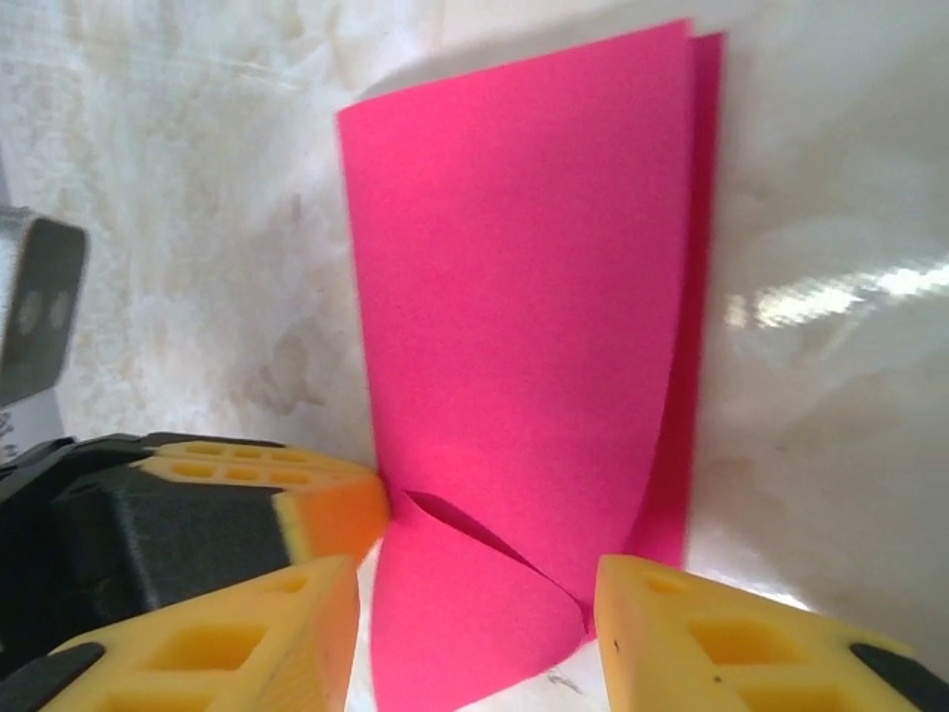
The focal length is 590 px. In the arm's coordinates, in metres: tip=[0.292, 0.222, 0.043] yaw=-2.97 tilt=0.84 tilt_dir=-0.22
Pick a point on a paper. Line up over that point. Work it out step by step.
Paper: pixel (522, 203)
Where the gripper would land: (599, 518)
Offset right in the image ≈ -0.019 m
Offset up in the image ≈ 0.062 m
Image right, in the arm's axes = (cos(yaw), sin(yaw)) = (cos(-2.97), sin(-2.97)) = (-0.985, -0.171)
Image up, in the arm's axes = (-sin(yaw), cos(yaw)) = (0.171, -0.985)
Move = offset right · image right + offset up · image up = -0.019 · (-0.985, -0.171) + 0.062 · (0.171, -0.985) = (0.029, -0.058) m
Goal = tip + move = (0.292, 0.222) + (0.029, -0.058) = (0.321, 0.164) m
Length of the move = √(0.029² + (-0.058)²) = 0.065 m
Lined up before the move (within 0.02 m)? 0.065 ≥ 0.02, so no
